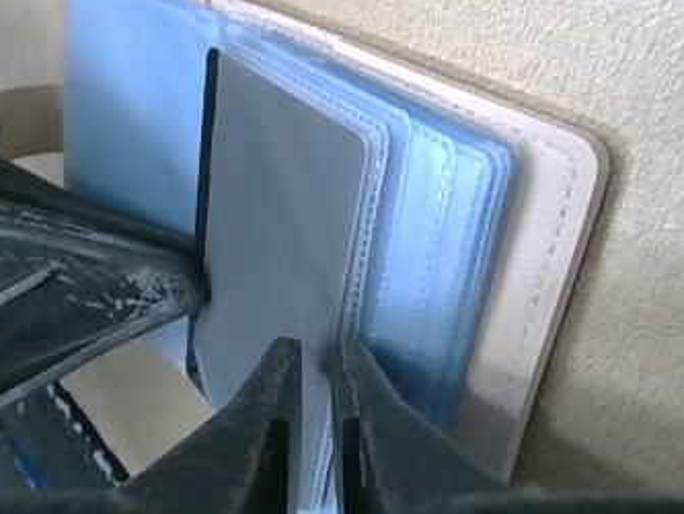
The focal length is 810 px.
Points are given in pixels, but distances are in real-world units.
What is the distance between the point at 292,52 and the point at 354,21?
13 millimetres

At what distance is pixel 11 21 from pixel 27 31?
0.051 ft

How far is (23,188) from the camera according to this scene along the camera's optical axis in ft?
0.632

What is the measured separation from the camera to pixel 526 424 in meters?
0.135

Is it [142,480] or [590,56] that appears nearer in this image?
[142,480]

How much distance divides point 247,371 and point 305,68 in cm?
6.8

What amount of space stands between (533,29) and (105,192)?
0.435 feet

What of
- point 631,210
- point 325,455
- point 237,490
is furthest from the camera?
point 325,455

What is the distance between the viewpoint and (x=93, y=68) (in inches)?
8.09

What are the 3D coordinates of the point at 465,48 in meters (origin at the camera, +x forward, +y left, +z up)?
(0.130, -0.020, 0.033)

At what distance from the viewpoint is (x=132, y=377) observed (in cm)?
26.3

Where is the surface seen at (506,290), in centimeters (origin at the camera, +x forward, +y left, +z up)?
(12.9, -2.6, -0.5)

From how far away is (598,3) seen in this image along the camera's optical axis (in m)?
0.111

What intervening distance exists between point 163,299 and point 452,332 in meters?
0.078

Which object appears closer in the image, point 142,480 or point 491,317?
point 142,480

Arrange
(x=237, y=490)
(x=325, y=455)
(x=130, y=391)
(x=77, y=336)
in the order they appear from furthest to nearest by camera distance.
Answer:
(x=130, y=391) > (x=77, y=336) > (x=325, y=455) > (x=237, y=490)

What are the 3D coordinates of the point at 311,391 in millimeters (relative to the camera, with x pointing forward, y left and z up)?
(163, 6, -27)

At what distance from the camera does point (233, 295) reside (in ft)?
0.586

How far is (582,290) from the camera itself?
0.399ft

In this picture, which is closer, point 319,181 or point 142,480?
point 142,480

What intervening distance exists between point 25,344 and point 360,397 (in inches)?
4.60

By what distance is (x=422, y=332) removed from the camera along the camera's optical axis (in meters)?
0.138

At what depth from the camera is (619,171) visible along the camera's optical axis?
0.113 meters
